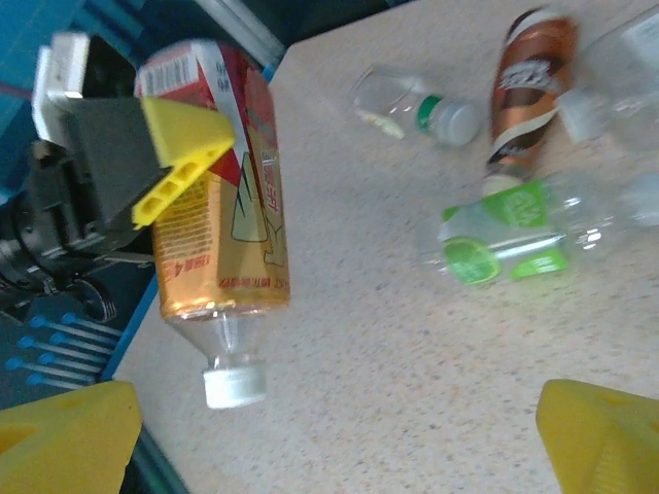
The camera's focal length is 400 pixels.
* **the brown-labelled bottle near x=530, y=72 position wrt fingertips:** right: 156 mm / up: 59 mm / forward: 279 mm
* **the green cap near x=424, y=113 position wrt fingertips:** right: 88 mm / up: 20 mm / forward: 340 mm
